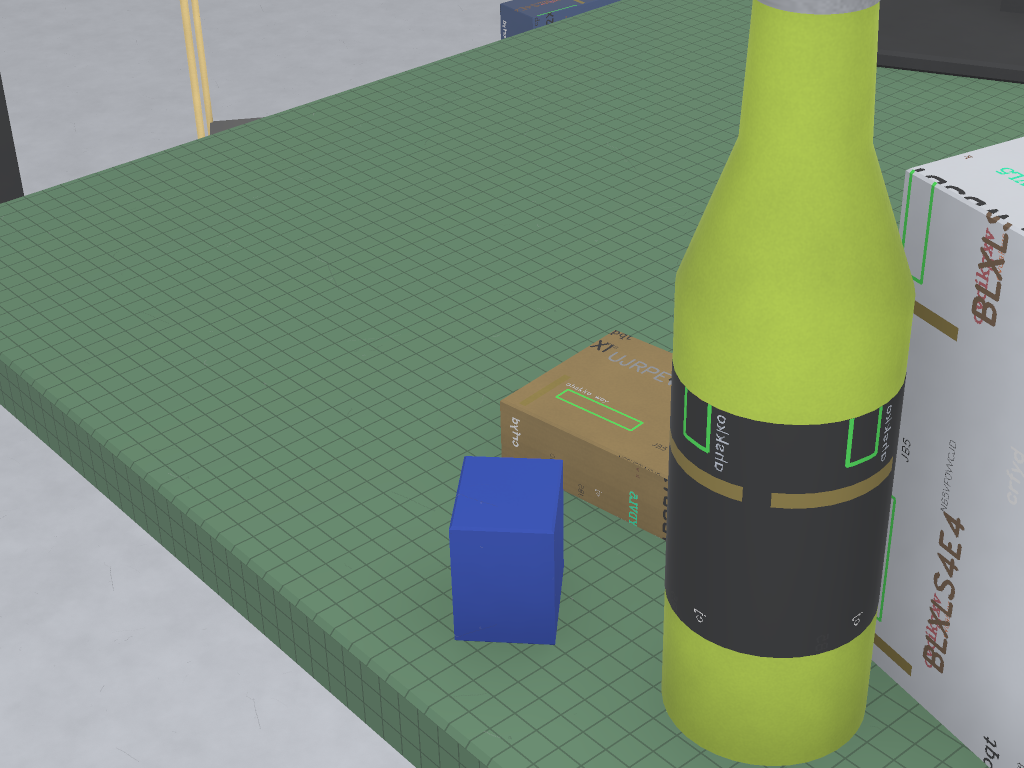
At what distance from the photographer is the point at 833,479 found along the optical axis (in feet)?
1.384

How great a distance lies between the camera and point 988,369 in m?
0.424

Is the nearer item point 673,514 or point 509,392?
point 673,514

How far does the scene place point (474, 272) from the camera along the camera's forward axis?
72.5cm

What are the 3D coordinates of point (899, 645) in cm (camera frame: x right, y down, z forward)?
(11.4, 7.7, 49.3)

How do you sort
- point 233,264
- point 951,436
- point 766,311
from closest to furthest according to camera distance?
point 766,311 → point 951,436 → point 233,264

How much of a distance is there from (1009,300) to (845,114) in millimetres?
65

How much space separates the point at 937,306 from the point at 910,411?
3.6cm

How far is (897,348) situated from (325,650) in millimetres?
217

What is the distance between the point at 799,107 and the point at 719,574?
0.423 feet

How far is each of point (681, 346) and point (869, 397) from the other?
0.158 ft

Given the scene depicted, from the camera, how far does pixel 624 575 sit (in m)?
0.547

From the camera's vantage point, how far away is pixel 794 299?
15.66 inches

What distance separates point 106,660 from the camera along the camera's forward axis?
1.683m

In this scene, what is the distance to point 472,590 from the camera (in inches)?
20.05

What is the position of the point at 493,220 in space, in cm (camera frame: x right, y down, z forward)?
(-0.8, -7.5, 76.7)

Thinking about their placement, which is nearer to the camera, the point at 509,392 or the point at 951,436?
the point at 951,436

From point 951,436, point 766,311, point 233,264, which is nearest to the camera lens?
point 766,311

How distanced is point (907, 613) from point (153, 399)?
0.303m

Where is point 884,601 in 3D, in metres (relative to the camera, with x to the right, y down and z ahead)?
(0.109, 0.064, 0.494)

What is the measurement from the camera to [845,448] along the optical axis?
0.418 metres

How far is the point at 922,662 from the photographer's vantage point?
485 millimetres
